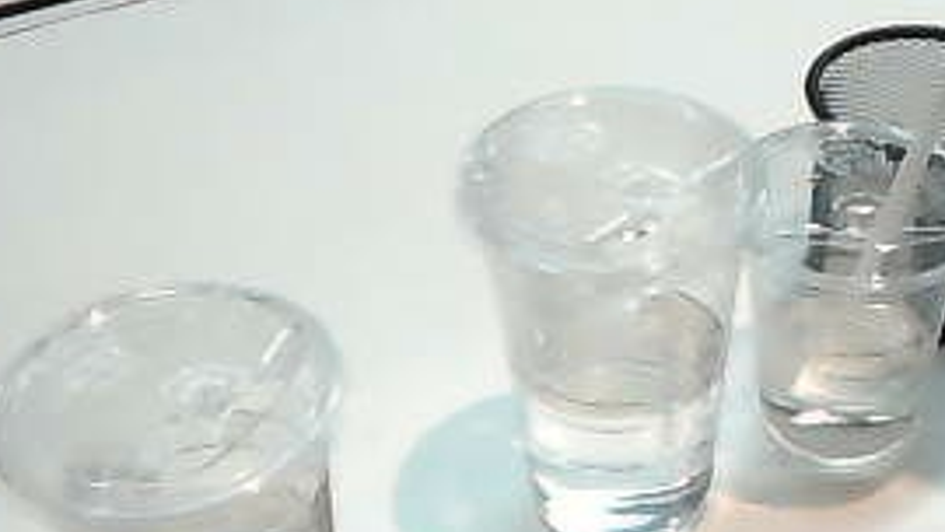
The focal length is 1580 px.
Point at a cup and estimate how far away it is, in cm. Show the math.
Location: (162, 425)
Opposite edges: (41, 513), (331, 509)
Size in pixels = √((331 − 41)² + (513 − 509)²) = 290 px
Actual size ≈ 8.1 cm
Distance = focal length × actual size ÷ size in pixels = 1580 × 8.1 ÷ 290 = 44.1 cm
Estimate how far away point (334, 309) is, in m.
0.665
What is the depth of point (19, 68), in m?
0.795
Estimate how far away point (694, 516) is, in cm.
57.2
